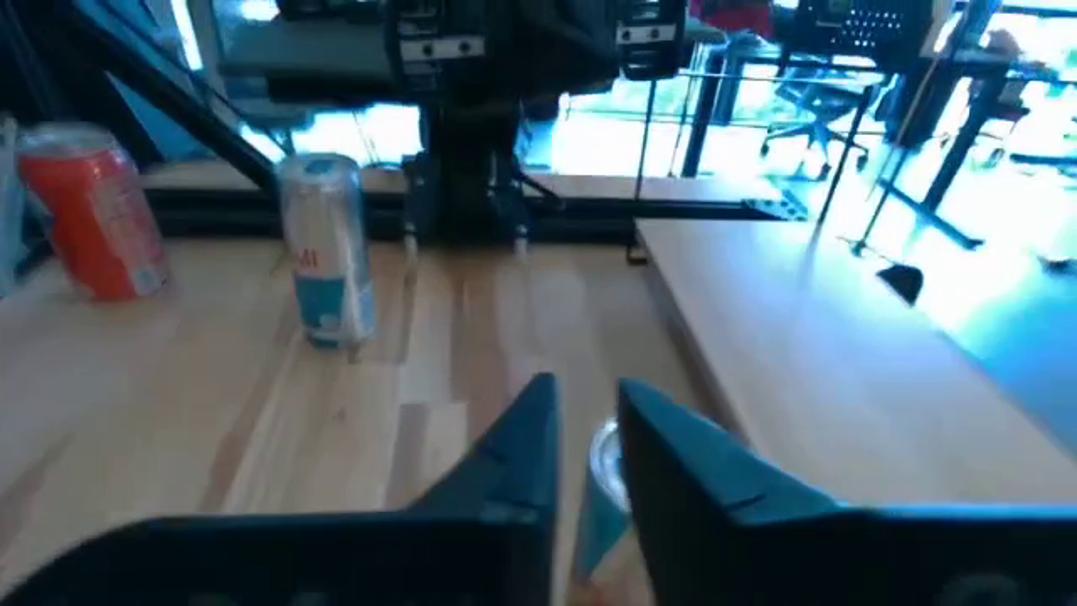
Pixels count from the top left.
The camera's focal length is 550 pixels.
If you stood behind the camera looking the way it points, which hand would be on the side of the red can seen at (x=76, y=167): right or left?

left

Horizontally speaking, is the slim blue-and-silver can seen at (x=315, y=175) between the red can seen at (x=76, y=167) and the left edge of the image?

no

